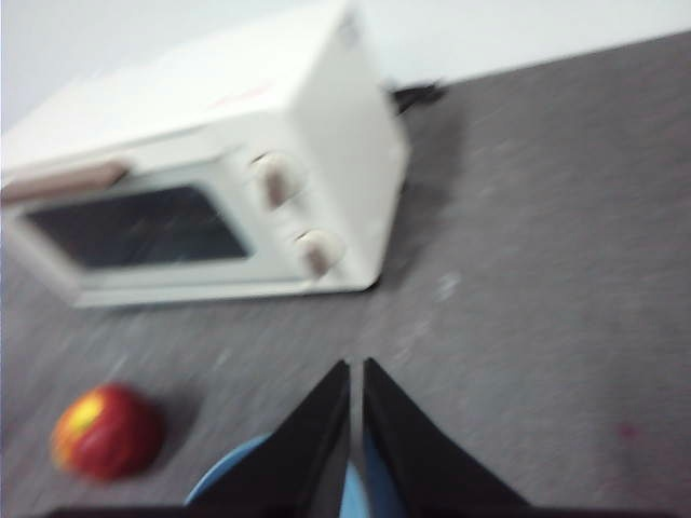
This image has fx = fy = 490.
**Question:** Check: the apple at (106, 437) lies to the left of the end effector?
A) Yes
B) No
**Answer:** A

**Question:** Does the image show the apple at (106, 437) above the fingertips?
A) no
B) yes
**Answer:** A

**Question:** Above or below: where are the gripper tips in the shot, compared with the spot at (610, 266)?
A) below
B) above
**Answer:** A

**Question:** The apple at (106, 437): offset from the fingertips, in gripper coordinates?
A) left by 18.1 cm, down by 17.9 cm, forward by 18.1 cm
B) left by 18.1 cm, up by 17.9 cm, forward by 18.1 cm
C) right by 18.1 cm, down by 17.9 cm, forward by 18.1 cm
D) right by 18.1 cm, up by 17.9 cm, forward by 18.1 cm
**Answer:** A

